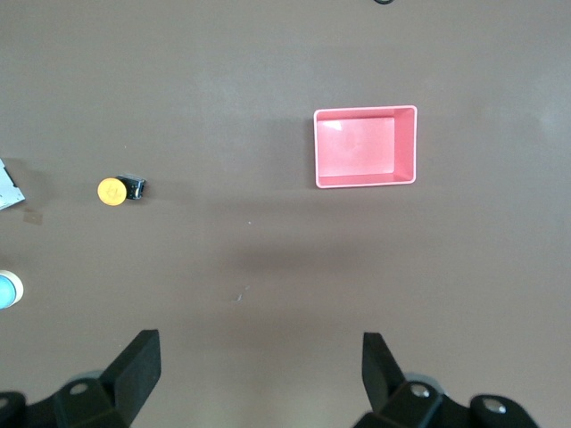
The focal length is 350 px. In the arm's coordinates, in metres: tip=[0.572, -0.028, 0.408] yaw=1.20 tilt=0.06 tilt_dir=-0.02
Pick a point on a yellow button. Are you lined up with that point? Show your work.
Yellow button: at (111, 191)
Going straight down, the gripper lands at: (273, 209)
Offset right in the image ≈ -0.227 m
Offset up in the image ≈ 0.043 m
Image right, in the arm's axes = (cos(yaw), sin(yaw)) = (cos(1.20), sin(1.20)) = (0.362, 0.932)
Image up, in the arm's axes = (-sin(yaw), cos(yaw)) = (-0.932, 0.362)
Move = offset right × image right + offset up × image up = -0.227 × (0.362, 0.932) + 0.043 × (-0.932, 0.362) = (-0.122, -0.196) m
New position = tip + move = (0.572, -0.028) + (-0.122, -0.196) = (0.450, -0.224) m
Distance to move = √((-0.122)² + (-0.196)²) = 0.231 m
Lined up (within 0.02 m)? 0.231 ≥ 0.02, so no
